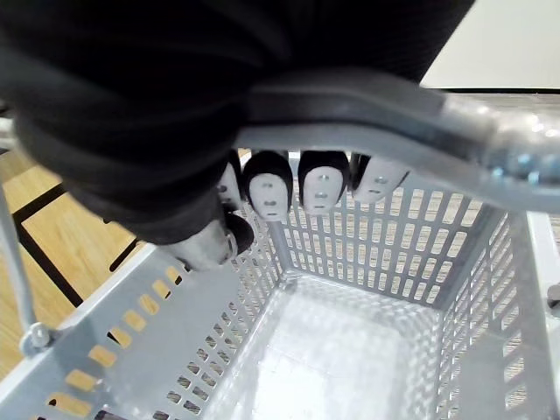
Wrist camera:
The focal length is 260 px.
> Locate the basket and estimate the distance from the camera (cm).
(367, 258), 31.3 centimeters
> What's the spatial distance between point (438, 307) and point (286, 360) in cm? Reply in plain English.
It comes to 19.0 centimeters.
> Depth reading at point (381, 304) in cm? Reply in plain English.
About 33.7 centimeters from the camera.
